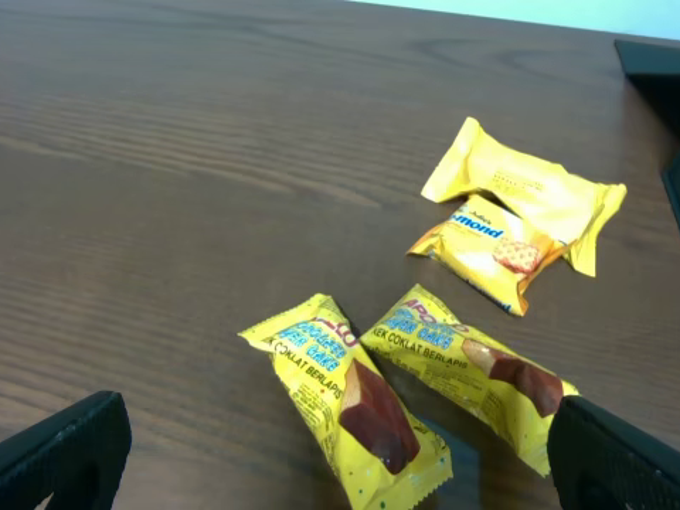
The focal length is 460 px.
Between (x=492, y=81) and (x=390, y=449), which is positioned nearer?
(x=390, y=449)

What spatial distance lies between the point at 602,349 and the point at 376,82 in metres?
0.296

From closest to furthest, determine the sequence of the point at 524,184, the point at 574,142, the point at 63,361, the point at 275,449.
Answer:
the point at 275,449 → the point at 63,361 → the point at 524,184 → the point at 574,142

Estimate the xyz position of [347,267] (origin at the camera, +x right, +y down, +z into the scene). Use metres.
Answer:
(0.005, 0.007, 0.281)

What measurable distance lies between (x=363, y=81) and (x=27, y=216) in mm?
294

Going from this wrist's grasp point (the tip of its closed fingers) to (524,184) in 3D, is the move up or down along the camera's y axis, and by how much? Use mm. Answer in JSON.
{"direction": "up", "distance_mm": 77}

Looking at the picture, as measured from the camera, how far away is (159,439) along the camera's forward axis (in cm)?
20.9

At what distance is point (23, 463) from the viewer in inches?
2.56

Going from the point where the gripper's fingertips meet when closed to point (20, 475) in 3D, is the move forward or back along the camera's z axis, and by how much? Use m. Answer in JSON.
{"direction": "back", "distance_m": 0.031}

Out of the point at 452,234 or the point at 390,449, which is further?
the point at 452,234

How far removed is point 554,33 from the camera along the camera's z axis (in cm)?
51.3

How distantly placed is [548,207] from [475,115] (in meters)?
0.148

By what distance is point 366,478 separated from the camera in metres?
0.172

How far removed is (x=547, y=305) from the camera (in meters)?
0.267

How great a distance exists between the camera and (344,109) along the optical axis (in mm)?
394

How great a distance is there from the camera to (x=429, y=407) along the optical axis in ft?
0.735

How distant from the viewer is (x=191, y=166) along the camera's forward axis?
0.337 metres

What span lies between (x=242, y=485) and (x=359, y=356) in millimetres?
75

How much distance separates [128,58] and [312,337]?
375 millimetres

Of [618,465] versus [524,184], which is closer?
[618,465]

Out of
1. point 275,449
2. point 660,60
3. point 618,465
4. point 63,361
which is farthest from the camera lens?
point 660,60

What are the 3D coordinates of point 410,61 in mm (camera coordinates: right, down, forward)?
(69, -192, 456)

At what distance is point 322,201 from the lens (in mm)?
317

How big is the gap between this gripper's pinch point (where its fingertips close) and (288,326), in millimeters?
127

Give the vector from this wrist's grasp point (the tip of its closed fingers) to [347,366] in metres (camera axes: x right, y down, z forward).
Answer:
(0.005, 0.015, 0.107)

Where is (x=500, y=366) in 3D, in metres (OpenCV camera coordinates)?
(0.071, 0.049, 0.203)

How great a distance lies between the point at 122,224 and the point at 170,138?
9.6 cm
